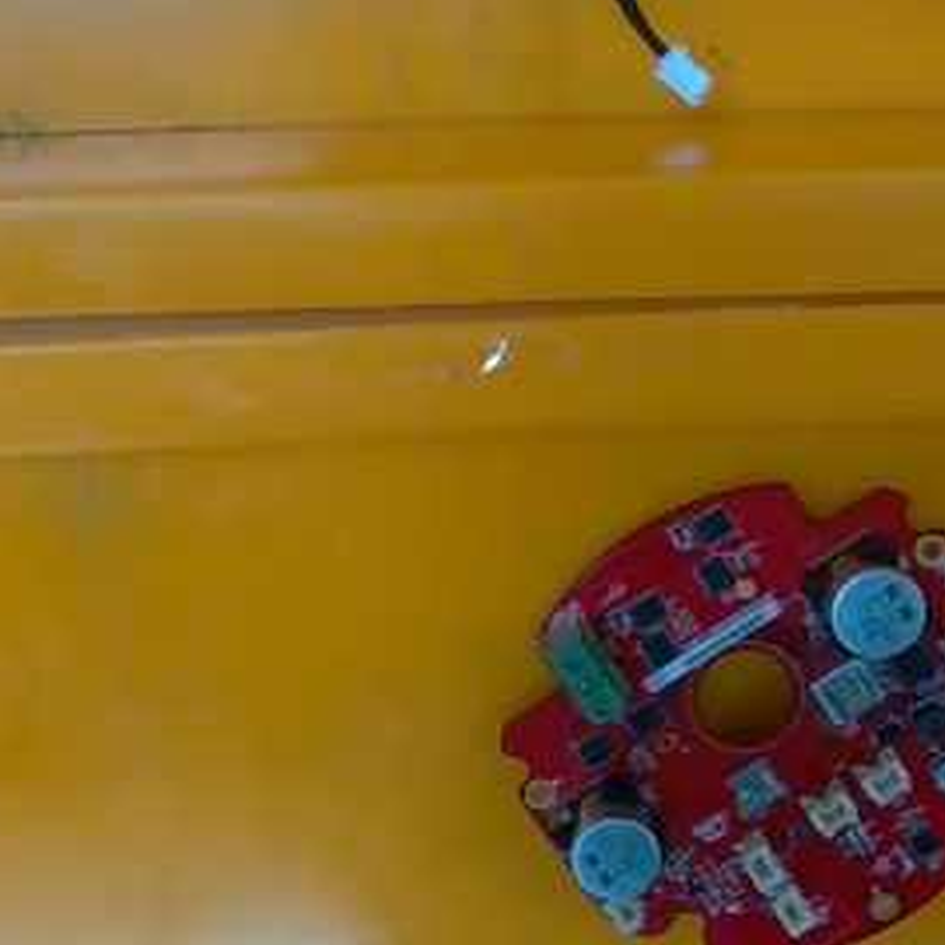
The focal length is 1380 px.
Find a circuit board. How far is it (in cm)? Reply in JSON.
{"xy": [897, 670], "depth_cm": 25.1}
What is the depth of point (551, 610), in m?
0.26
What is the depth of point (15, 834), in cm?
26.8
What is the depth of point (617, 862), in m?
0.25
